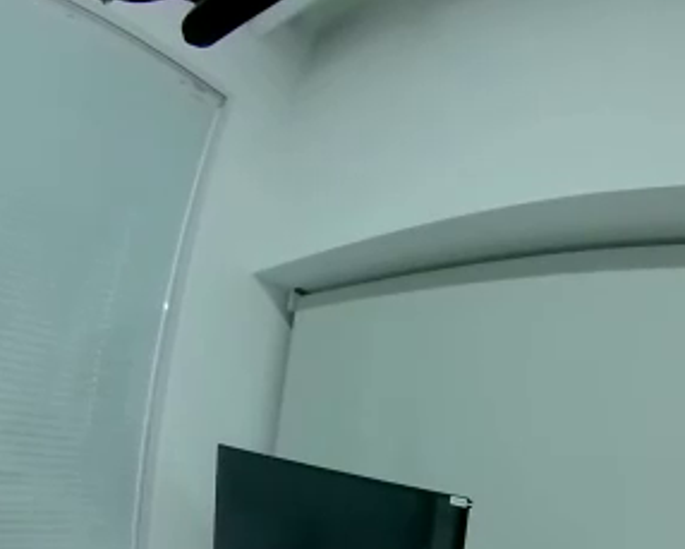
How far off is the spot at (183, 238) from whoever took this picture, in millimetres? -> 1123 mm.
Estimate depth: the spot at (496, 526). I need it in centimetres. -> 64.1 cm.
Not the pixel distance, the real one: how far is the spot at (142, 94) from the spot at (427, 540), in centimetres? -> 143.7 cm.
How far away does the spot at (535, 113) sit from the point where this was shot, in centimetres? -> 91.1 cm.
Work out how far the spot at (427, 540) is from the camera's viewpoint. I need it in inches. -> 15.7 in.
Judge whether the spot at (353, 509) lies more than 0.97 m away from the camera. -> No.
